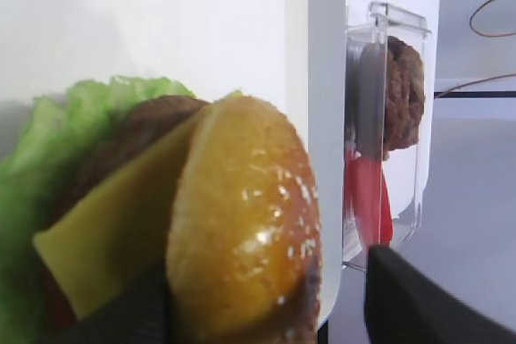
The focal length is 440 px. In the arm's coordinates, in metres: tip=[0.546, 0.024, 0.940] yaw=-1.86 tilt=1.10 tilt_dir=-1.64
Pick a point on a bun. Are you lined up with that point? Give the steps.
Bun: pixel (244, 255)
Where the gripper would land if it went straight down: (281, 295)
Gap right in the picture ≈ -0.026 m
Gap up in the picture ≈ 0.020 m
Picture right, in the arm's axes = (cos(yaw), sin(yaw)) = (cos(-1.86), sin(-1.86)) = (-0.285, -0.958)
Picture up, in the arm's axes = (-sin(yaw), cos(yaw)) = (0.958, -0.285)
Move = gap right · picture right + gap up · picture up = -0.026 · (-0.285, -0.958) + 0.020 · (0.958, -0.285) = (0.027, 0.019) m
Goal = tip + move = (0.546, 0.024) + (0.027, 0.019) = (0.573, 0.043) m
Distance to move = √(0.027² + 0.019²) = 0.033 m
Lined up (within 0.02 m)? 0.033 ≥ 0.02, so no
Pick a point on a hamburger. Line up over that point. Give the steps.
Hamburger: pixel (127, 176)
Where the gripper would land if it went straight down: (281, 295)
Gap right in the picture ≈ -0.016 m
Gap up in the picture ≈ 0.033 m
Picture right, in the arm's axes = (cos(yaw), sin(yaw)) = (cos(-1.86), sin(-1.86)) = (-0.285, -0.958)
Picture up, in the arm's axes = (-sin(yaw), cos(yaw)) = (0.958, -0.285)
Move = gap right · picture right + gap up · picture up = -0.016 · (-0.285, -0.958) + 0.033 · (0.958, -0.285) = (0.036, 0.006) m
Goal = tip + move = (0.546, 0.024) + (0.036, 0.006) = (0.582, 0.030) m
Distance to move = √(0.036² + 0.006²) = 0.036 m
Lined up to begin with (within 0.02 m)? 0.036 ≥ 0.02, so no
